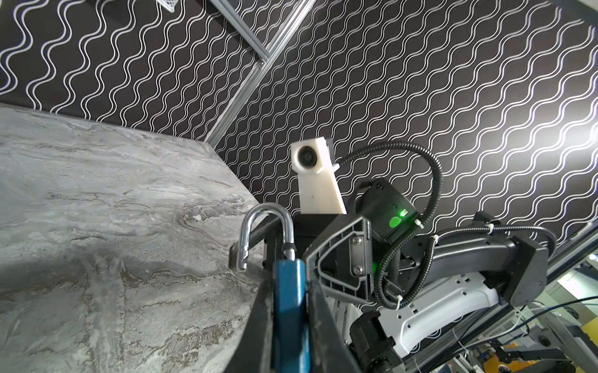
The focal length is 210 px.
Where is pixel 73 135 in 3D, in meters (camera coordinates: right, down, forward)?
(-0.444, -0.073, 0.419)

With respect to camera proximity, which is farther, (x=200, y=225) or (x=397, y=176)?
(x=397, y=176)

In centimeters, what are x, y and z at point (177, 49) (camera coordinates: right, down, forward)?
(-31.2, -31.5, 56.3)

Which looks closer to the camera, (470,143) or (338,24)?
(470,143)

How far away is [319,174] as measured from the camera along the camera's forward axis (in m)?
0.212

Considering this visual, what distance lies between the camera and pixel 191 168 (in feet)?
2.059

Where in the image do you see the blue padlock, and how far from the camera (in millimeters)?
(290,300), 75 millimeters

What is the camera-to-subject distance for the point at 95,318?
0.826 ft

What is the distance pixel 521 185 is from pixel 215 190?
83.7 centimetres

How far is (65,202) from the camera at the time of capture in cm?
32.2

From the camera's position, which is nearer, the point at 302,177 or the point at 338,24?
the point at 302,177

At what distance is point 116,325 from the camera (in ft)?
0.853

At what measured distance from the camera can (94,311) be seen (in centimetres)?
25.6

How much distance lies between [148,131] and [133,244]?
0.386 m

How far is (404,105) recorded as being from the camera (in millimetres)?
636

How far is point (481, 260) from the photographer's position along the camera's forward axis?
0.308 meters

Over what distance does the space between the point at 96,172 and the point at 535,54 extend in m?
1.030

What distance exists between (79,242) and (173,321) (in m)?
0.168
